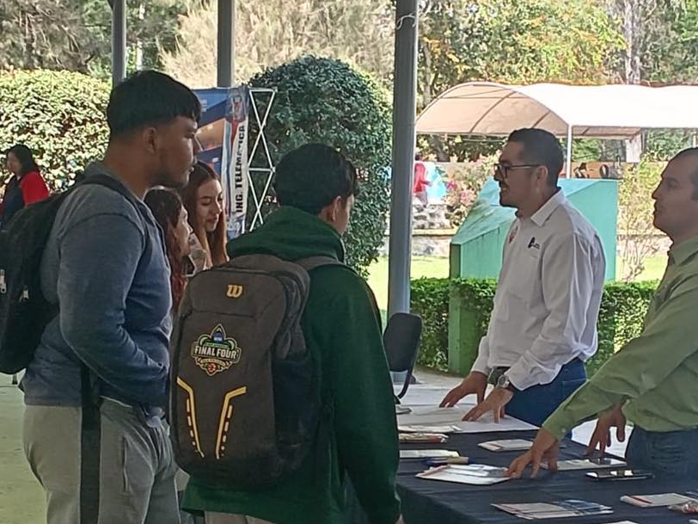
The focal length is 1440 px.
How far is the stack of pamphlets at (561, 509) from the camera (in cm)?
312.9
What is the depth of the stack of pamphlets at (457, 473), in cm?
349.0
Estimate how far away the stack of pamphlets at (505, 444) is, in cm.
394.7
